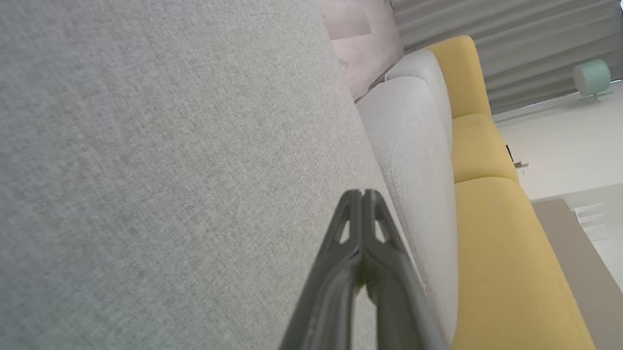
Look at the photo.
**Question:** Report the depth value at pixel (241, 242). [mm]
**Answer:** Approx. 171 millimetres

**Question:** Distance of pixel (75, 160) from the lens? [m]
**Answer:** Approx. 0.121 metres

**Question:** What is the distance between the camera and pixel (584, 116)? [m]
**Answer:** Approx. 2.374 metres

